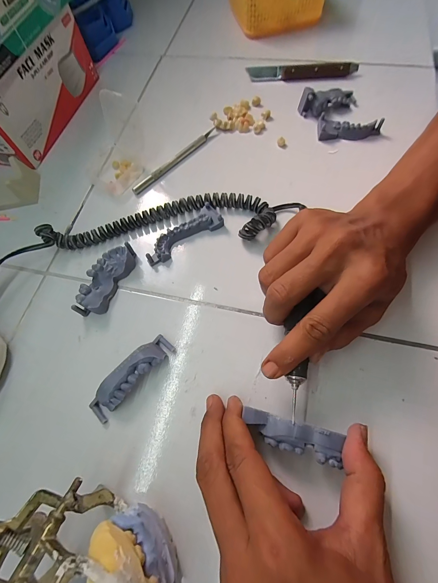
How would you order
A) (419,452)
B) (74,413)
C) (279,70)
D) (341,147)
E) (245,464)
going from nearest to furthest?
(245,464)
(419,452)
(74,413)
(341,147)
(279,70)

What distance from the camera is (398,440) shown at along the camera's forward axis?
8.06 inches

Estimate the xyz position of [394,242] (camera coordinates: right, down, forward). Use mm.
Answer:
(133, -37, 205)

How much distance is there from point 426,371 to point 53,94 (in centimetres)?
51.1

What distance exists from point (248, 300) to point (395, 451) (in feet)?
0.530

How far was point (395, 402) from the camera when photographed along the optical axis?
215 mm

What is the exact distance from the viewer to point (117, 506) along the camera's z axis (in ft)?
0.642

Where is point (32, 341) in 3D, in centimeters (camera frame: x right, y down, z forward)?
(-17.7, 4.7, 25.7)

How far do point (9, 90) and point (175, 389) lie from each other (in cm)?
36.1

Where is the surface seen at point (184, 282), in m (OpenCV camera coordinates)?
(-0.035, -0.009, 0.271)

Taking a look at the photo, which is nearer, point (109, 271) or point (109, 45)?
point (109, 271)

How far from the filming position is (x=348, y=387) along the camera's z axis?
223mm

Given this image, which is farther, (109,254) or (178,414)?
(109,254)

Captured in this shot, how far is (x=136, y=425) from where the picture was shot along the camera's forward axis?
0.223 m

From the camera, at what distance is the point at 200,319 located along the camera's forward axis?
0.833ft

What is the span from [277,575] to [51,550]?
121mm

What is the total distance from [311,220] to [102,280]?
0.198 m

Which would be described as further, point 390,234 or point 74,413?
point 74,413

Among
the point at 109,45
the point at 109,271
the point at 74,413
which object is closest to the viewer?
the point at 74,413

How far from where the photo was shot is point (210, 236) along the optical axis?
291mm

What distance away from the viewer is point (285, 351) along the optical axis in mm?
192

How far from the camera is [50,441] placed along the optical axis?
228 millimetres

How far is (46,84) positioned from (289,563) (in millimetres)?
497
